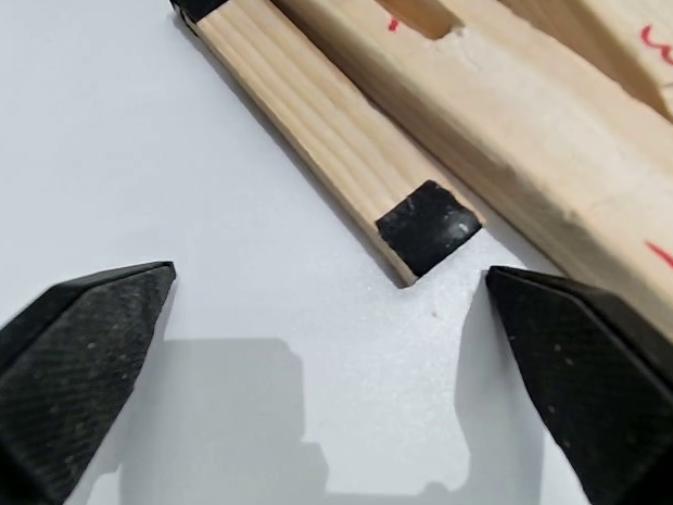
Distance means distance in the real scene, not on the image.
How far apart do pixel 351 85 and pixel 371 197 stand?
3.9 centimetres

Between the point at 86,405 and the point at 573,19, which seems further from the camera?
the point at 573,19

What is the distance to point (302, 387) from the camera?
0.293 ft

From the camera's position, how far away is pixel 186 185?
108 mm

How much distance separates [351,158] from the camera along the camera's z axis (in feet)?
0.320

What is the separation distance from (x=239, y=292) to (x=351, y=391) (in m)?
0.043

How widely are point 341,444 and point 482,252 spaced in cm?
6.7

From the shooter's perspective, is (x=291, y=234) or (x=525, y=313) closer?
(x=525, y=313)

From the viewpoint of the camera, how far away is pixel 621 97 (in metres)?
0.088

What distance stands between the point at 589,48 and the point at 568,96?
20mm

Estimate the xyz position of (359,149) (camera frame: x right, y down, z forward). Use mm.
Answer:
(7, -30, 98)

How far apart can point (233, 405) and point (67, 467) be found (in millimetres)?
37

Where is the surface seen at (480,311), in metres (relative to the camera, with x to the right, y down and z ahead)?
(0.041, 0.017, 0.094)

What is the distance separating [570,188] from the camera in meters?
0.081

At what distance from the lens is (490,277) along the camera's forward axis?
0.095 metres

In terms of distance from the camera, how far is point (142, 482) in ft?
0.272

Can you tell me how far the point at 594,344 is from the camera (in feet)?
0.197

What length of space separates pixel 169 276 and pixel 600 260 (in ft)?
0.372

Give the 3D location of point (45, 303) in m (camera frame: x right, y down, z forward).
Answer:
(-0.054, 0.010, 0.060)

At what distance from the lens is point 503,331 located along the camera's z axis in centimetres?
9.2
